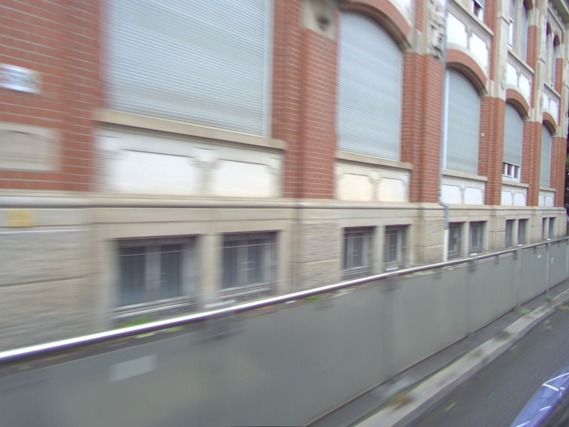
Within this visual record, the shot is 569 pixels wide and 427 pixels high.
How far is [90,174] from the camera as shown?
3.45 metres

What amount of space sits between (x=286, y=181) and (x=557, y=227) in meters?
17.0

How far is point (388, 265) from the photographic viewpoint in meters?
7.27

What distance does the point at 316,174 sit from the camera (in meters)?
5.52

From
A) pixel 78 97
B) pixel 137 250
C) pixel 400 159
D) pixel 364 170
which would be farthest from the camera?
pixel 400 159

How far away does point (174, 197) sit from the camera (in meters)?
4.04

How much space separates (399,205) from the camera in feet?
23.9

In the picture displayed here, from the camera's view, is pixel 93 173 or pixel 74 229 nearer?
pixel 74 229

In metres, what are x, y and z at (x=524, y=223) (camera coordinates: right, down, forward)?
(8.82, 0.34, 13.38)

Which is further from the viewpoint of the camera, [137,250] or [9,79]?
[137,250]

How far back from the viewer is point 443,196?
8954 mm

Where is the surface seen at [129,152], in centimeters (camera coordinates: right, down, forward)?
(-170, -64, 380)

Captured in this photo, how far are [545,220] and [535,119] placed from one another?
3812 millimetres

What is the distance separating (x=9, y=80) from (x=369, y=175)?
18.3 ft

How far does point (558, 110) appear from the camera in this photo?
16.3 meters

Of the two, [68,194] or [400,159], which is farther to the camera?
[400,159]

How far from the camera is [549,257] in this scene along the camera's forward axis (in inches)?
252

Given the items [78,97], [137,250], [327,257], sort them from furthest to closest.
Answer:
[327,257]
[137,250]
[78,97]

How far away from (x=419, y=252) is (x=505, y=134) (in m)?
7.16

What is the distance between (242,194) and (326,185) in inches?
59.5

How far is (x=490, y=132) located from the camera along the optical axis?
1078 cm

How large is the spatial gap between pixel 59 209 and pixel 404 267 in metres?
6.56

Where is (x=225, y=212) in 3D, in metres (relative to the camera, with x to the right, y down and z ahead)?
(-0.75, -0.01, 4.43)
